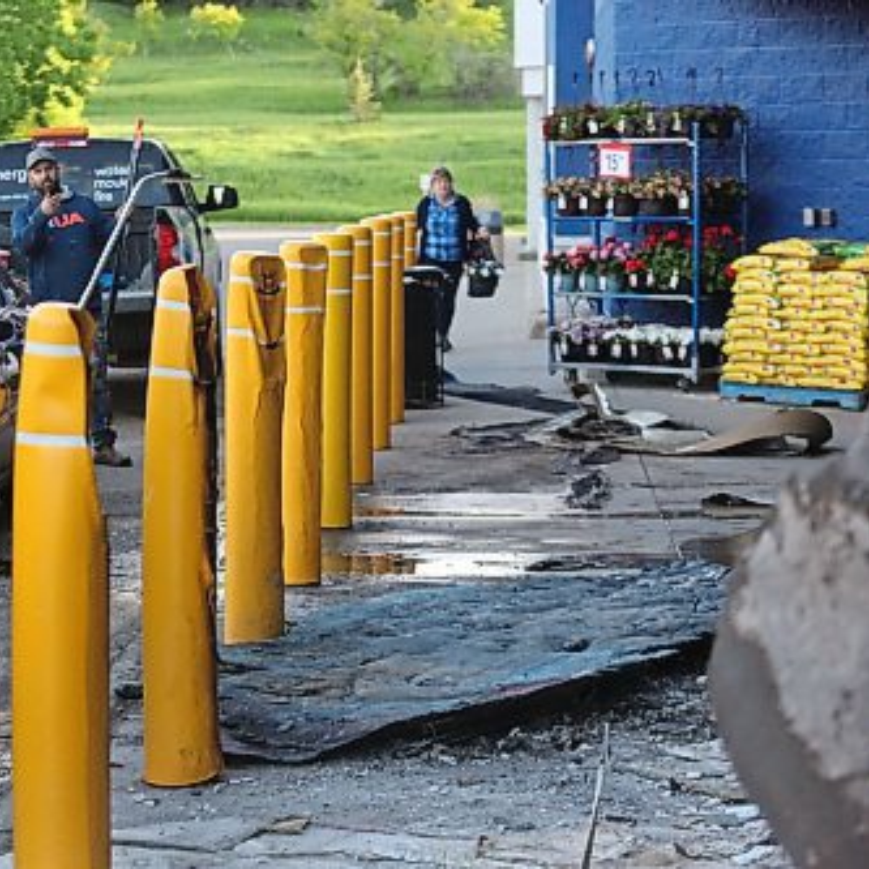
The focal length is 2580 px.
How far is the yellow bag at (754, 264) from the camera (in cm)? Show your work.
Edges: (729, 268), (774, 259)
Physical size ~ 31.6 cm
Size in pixels = sqrt((774 - 729)**2 + (268 - 259)**2) = 46 px
Distance from the camera = focal length * physical size / size in pixels = 2580 * 31.6 / 46 = 1772.3 cm
